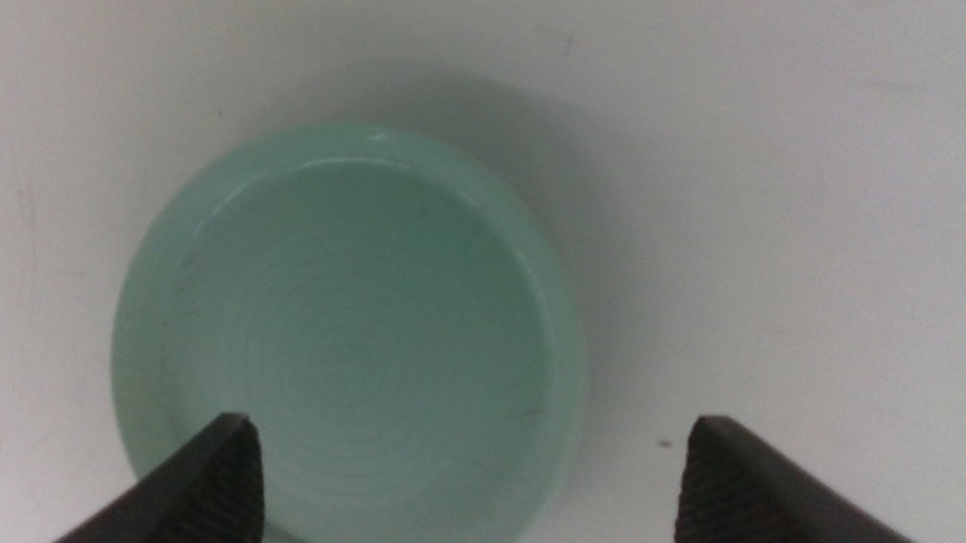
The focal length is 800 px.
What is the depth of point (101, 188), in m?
0.332
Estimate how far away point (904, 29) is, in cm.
26.9
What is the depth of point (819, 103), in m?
0.274
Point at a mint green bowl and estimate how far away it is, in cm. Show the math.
Location: (346, 302)
Endpoints: (114, 351), (582, 351)
Size in the image = 582 - 114 = 468 px
Physical size: about 18.8 cm
Distance = focal length * physical size / size in the image = 800 * 18.8 / 468 = 32.1 cm
